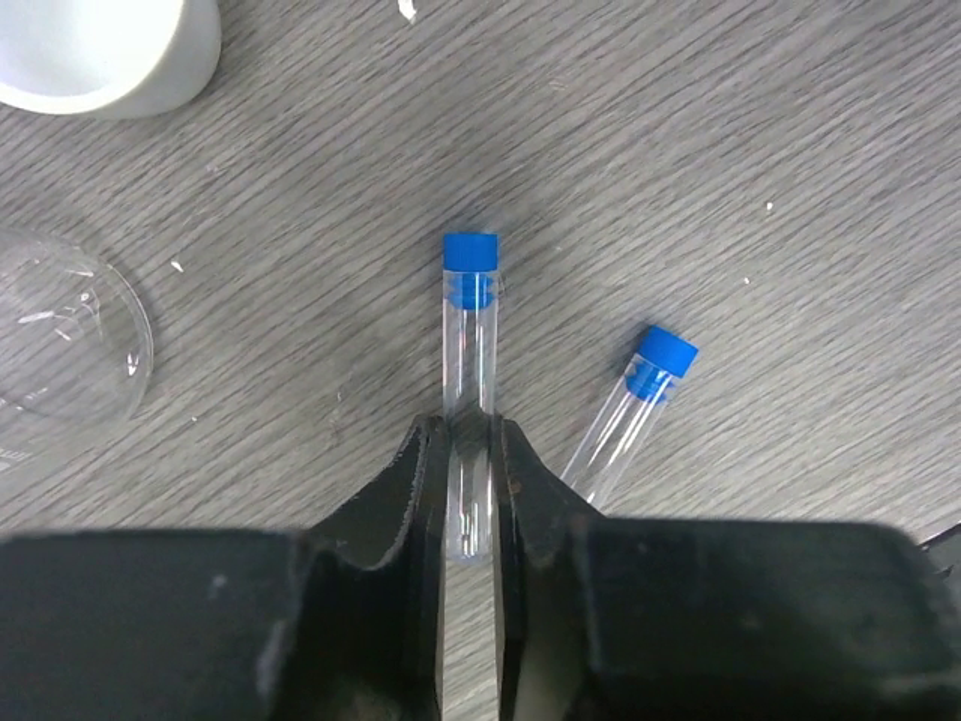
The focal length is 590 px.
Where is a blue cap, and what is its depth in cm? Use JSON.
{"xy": [469, 251], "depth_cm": 13.0}
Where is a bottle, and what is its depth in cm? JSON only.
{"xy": [662, 359], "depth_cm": 13.9}
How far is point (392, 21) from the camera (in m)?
0.131
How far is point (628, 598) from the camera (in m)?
0.033
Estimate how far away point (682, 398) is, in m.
0.153
